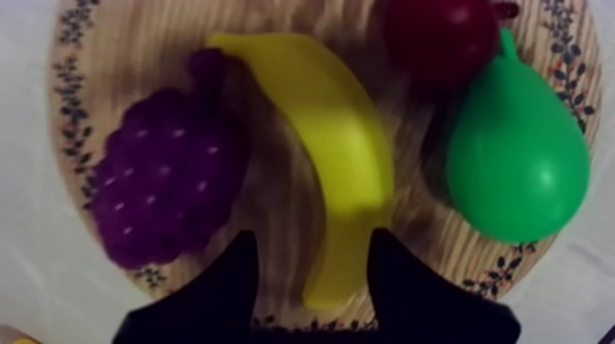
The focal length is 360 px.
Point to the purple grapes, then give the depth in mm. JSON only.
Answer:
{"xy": [165, 183], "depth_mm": 139}

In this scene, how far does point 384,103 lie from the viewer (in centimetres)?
17.7

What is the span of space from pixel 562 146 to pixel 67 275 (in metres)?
0.340

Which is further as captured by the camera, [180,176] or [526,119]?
[180,176]

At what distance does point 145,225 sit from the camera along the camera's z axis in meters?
0.148

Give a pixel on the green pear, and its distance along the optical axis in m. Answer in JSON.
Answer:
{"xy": [517, 155], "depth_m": 0.119}

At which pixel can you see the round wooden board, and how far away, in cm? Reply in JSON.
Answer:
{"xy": [275, 174], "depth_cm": 19.2}

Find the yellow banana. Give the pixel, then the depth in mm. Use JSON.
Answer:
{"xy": [340, 155], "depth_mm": 148}

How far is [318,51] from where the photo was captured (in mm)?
143

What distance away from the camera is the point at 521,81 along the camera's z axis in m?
0.128

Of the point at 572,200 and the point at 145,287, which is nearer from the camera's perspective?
the point at 572,200

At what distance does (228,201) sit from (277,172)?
4.2 centimetres

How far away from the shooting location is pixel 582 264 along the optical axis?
19.9 centimetres

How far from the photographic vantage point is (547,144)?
4.45 inches

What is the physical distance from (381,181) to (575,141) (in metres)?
0.088

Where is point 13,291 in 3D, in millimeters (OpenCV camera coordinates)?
(-306, 122, 258)

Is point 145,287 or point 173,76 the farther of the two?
point 145,287

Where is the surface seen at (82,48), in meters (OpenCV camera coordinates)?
(-0.128, -0.072, 0.163)

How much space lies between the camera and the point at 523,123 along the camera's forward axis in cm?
11.9

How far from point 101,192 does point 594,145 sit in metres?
0.269

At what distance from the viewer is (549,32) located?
0.468 feet
